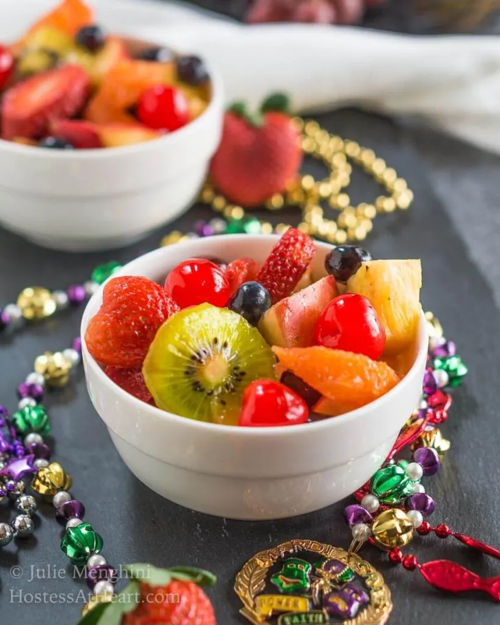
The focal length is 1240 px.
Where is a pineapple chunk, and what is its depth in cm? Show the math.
Pixel: (392, 297)
Opposite edges: (379, 261), (408, 345)
Size in pixels = sqrt((408 - 379)^2 + (345 - 261)^2) = 89 px
True size: about 2.9 cm
Depth = focal length * true size / size in pixels = 1240 * 2.9 / 89 = 40.4 cm
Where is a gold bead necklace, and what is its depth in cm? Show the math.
Pixel: (326, 190)
Opposite edges: (201, 202), (405, 181)
Size in pixels = sqrt((405 - 201)^2 + (202 - 181)^2) = 205 px
True size: about 10.2 cm
Depth = focal length * true size / size in pixels = 1240 * 10.2 / 205 = 61.7 cm
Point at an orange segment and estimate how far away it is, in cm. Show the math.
Pixel: (339, 373)
Opposite edges: (272, 350), (391, 387)
Size in pixels = sqrt((391 - 272)^2 + (387 - 350)^2) = 125 px
True size: about 3.8 cm
Depth = focal length * true size / size in pixels = 1240 * 3.8 / 125 = 37.7 cm
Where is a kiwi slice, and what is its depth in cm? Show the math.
Pixel: (206, 364)
Opposite edges: (148, 387), (264, 340)
Size in pixels = sqrt((264 - 148)^2 + (387 - 340)^2) = 125 px
True size: about 3.9 cm
Depth = focal length * true size / size in pixels = 1240 * 3.9 / 125 = 38.7 cm
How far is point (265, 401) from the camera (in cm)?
37.0
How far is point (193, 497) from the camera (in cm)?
39.4
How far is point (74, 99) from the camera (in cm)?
55.5
